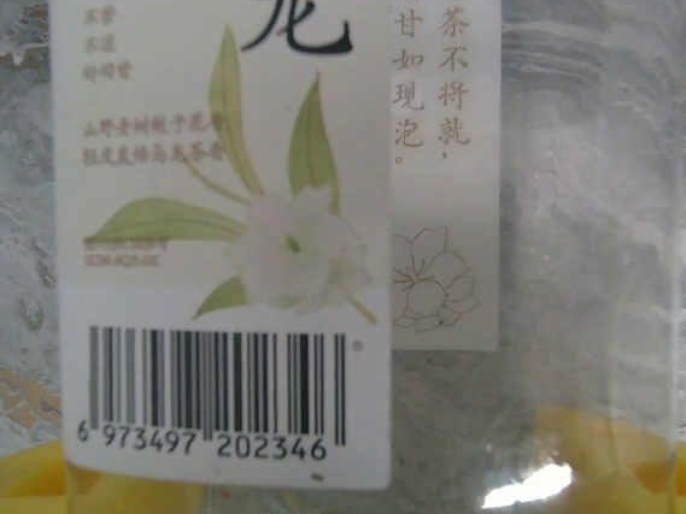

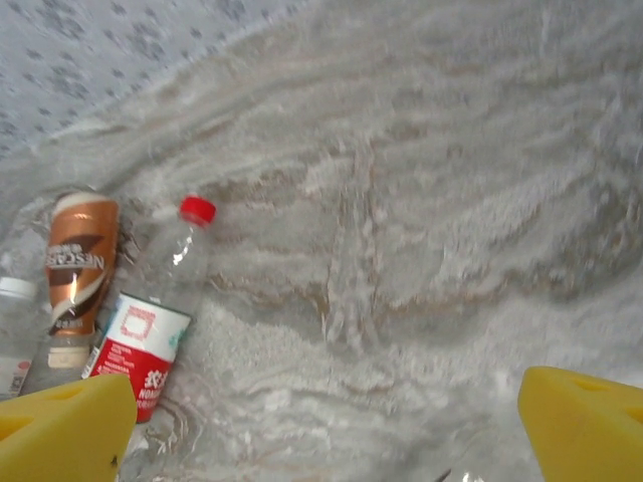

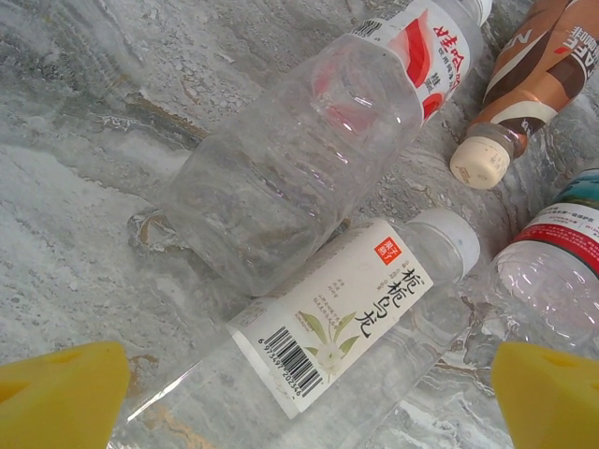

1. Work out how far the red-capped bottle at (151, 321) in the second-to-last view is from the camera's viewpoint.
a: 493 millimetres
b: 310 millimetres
b
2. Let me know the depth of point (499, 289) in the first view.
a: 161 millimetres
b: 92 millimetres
b
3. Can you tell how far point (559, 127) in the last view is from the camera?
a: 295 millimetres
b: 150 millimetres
a
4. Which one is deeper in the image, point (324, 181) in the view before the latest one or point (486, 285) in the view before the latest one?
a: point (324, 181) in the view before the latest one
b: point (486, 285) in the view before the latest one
a
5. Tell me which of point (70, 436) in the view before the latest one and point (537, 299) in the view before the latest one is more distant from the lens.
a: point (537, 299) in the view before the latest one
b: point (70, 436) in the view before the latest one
a
